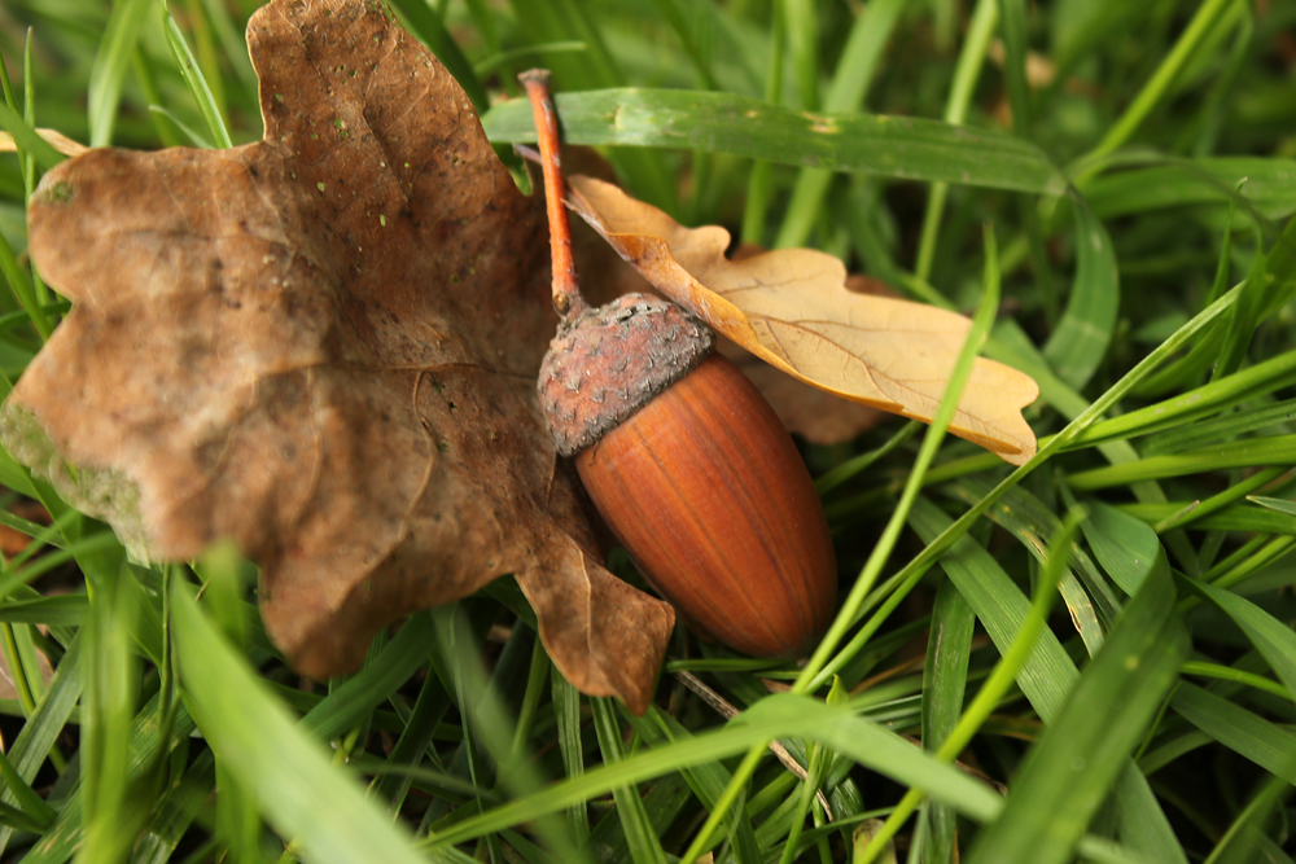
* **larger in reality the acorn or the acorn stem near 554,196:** acorn
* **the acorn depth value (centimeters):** 7
